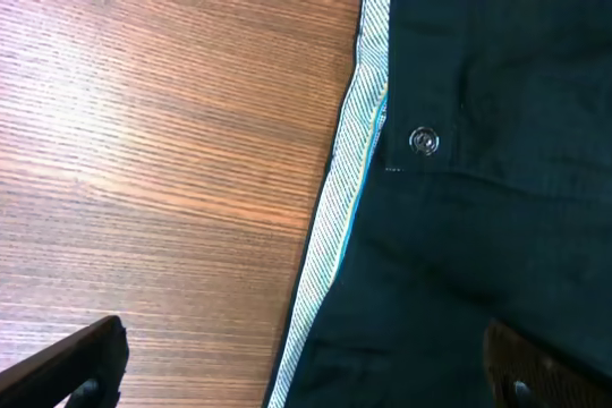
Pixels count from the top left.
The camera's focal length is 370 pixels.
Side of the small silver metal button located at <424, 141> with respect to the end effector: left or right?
Horizontally, the small silver metal button located at <424, 141> is offset from the gripper to the right.
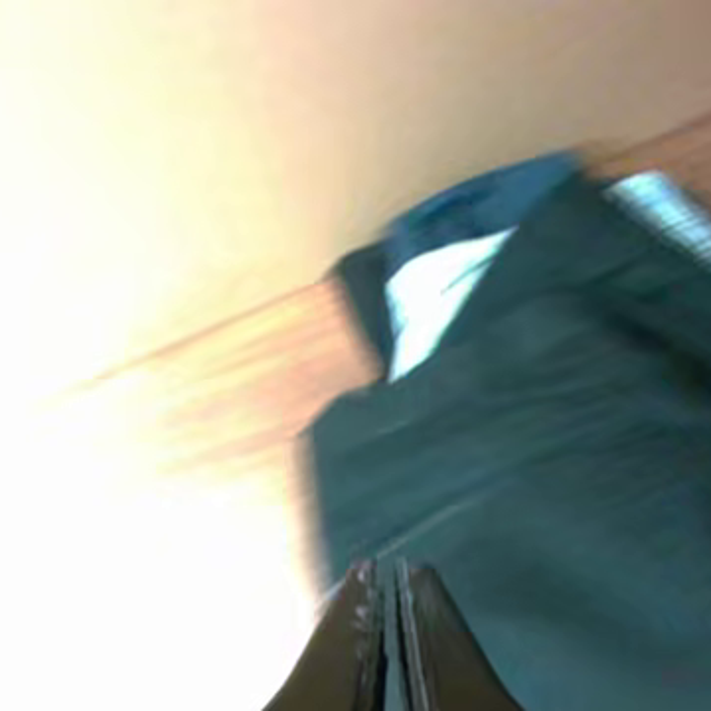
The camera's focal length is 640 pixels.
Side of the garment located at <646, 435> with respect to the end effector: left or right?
Horizontally, the garment located at <646, 435> is offset from the gripper to the right.
